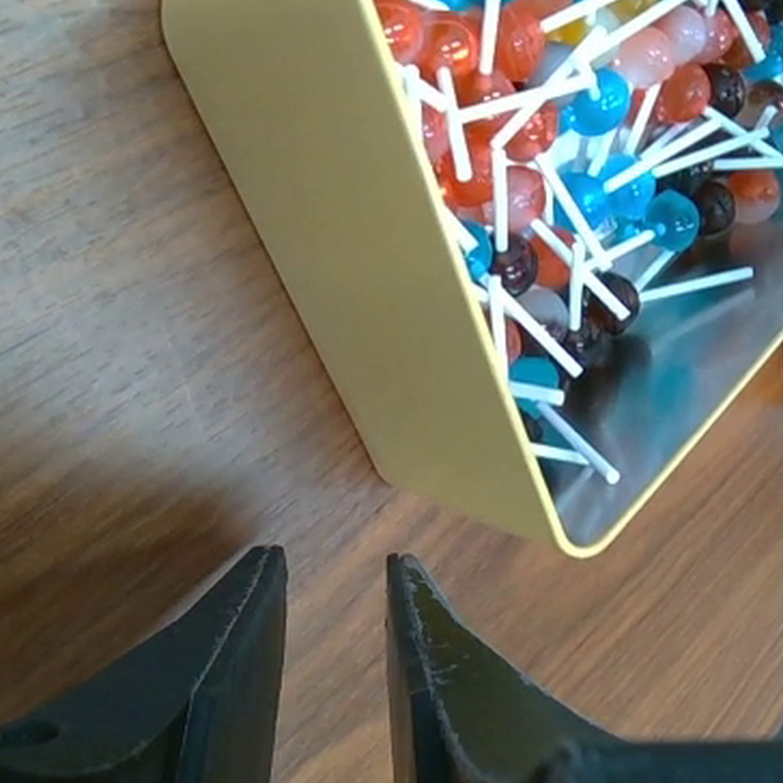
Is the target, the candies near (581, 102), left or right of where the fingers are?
right
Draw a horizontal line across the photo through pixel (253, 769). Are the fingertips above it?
yes
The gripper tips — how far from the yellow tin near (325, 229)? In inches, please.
2.3in
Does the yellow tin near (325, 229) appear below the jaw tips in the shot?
no
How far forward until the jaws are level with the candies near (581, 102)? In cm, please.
9.7cm
